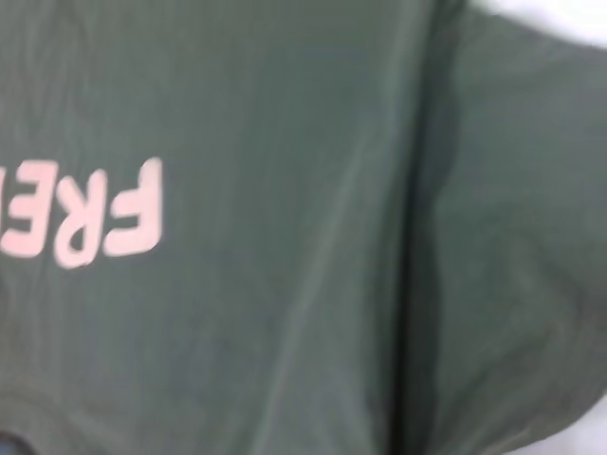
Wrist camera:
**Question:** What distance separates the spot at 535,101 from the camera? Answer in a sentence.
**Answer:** The spot at 535,101 lies at roughly 22.3 cm from the camera.

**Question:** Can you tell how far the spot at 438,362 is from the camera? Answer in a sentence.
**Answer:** From where the picture was taken, the spot at 438,362 is about 22.1 cm away.

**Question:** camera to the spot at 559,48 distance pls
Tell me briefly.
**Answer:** The depth of the spot at 559,48 is 22.4 cm.

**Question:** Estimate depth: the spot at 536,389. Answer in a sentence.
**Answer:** In camera coordinates, the spot at 536,389 has a depth of 20.5 cm.

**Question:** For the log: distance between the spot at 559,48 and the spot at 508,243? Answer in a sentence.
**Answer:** Measured point to point, the spot at 559,48 and the spot at 508,243 are 7.8 cm apart.

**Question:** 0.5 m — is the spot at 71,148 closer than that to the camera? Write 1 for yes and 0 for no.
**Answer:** 1

